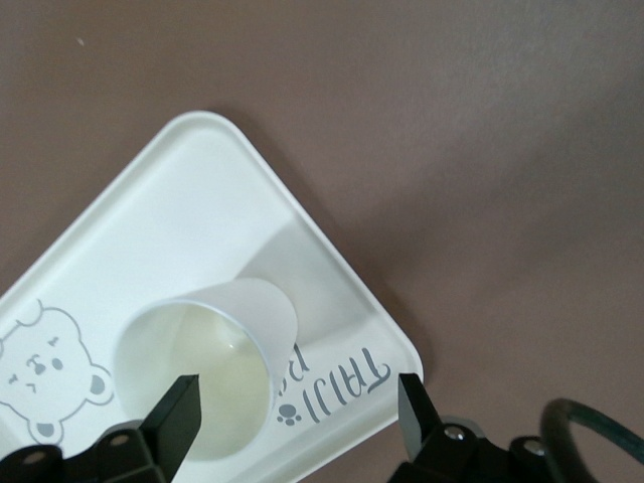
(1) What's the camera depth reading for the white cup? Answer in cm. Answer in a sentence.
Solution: It's about 24.8 centimeters away.
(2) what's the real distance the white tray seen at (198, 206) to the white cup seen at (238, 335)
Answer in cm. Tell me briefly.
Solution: 8.5 centimeters
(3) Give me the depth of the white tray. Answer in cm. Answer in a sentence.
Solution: It's about 24.1 centimeters away.
